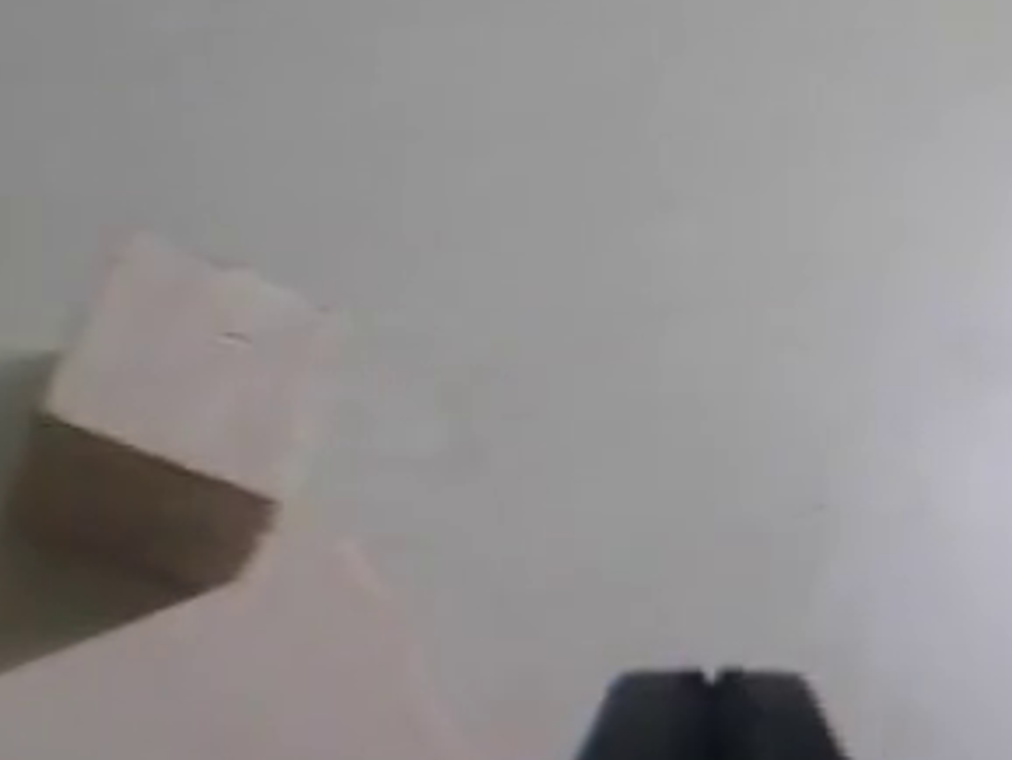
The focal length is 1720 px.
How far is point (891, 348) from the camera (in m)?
0.523
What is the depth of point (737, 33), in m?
0.572
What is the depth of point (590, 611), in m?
0.424
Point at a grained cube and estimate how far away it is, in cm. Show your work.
Position in the image: (173, 439)
Edge pixels: (122, 565), (241, 269)
Span in the image = sqrt((241 - 122)^2 + (565 - 269)^2) = 319 px
Real span ≈ 6.8 cm
Depth = focal length * real span / span in the image = 1720 * 6.8 / 319 = 36.7 cm
